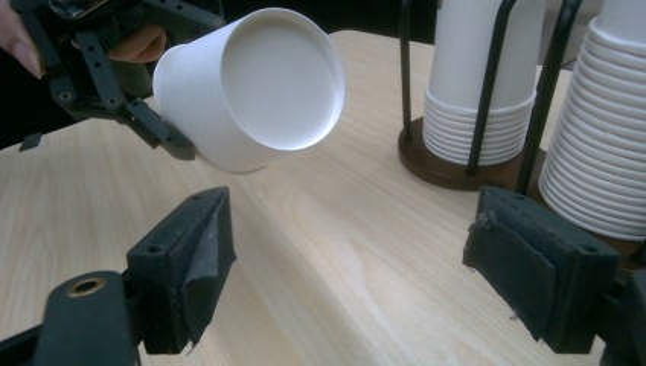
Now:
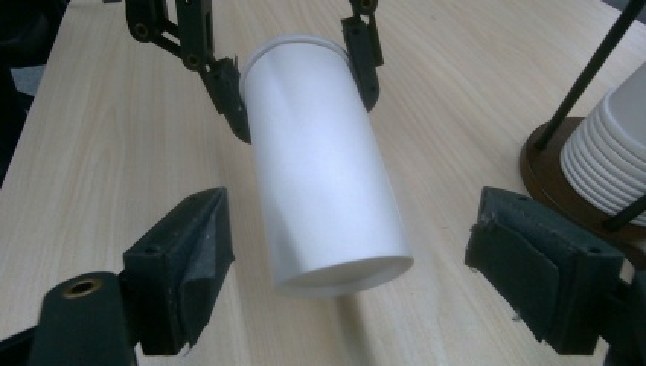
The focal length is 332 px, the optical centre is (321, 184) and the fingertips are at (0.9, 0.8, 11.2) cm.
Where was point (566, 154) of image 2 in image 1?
[424, 136]
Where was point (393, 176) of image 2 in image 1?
[305, 197]
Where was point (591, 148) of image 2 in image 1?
[433, 123]
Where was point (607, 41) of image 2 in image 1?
[402, 54]
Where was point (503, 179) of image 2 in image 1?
[391, 171]
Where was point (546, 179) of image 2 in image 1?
[420, 159]
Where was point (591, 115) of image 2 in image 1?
[424, 103]
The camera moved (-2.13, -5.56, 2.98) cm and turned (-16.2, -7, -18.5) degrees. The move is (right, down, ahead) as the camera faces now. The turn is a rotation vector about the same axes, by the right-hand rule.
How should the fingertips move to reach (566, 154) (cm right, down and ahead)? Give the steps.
In image 1: (424, 136)
Lens distortion: small
Without the rotation = (424, 136) rotated by (16.2, 7, 18.5) degrees = (507, 78)
Shift in y = 78 − 154 = -76 px
Pixels from centre = 78 − 184 = -106 px
Depth = (focal length × move down − pixels from centre × move ahead) / shift = (332 × (-5.56) − (-106) × 2.98) / (-76) = (-1845.92 − (-315.88)) / (-76) = -1530.04 / (-76) = 20.1 cm
Right of the camera ≈ 15.0 cm
Down from the camera ≈ -1.8 cm
From the fingertips = (right, down, depth) − fingertips = (15.0, -1.8, 20.1) − (0.9, 0.8, 11.2) = (14.1, -2.6, 8.9) cm
If I closed now, would that point be between the fingertips? no
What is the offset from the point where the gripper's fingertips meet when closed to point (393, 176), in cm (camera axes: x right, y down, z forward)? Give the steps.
In image 1: (305, 197)
Lens distortion: small
Without the rotation = (305, 197) rotated by (16.2, 7, 18.5) degrees = (357, 104)
Shift in y = 104 − 176 = -72 px
Pixels from centre = 104 − 184 = -80 px
Depth = (focal length × move down − pixels from centre × move ahead) / shift = (332 × (-5.56) − (-80) × 2.98) / (-72) = (-1845.92 − (-238.4)) / (-72) = -1607.52 / (-72) = 22.3 cm
Right of the camera = (x − centre x) × depth / focal length = (393 − 321) × 22.3 / 332 = 4.8 cm
Down from the camera = (y − centre y) × depth / focal length = (176 − 184) × 22.3 / 332 = -0.5 cm
From the fingertips = (right, down, depth) − fingertips = (4.8, -0.5, 22.3) − (0.9, 0.8, 11.2) = (3.9, -1.3, 11.1) cm
If I closed now, would that point be between the fingertips? no
